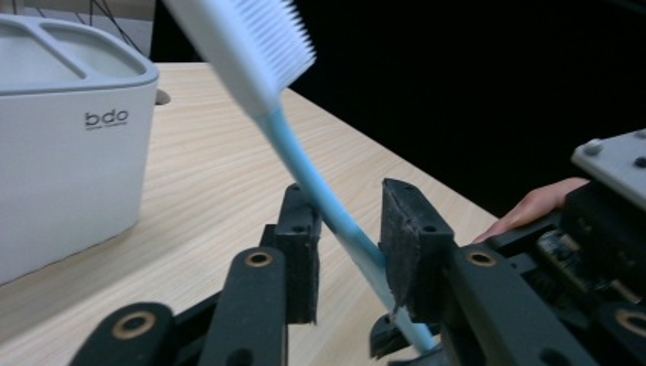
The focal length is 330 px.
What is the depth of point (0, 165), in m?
0.135
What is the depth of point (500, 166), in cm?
87.3
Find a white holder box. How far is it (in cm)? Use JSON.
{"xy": [79, 81], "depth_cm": 14.3}
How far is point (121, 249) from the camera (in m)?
0.214
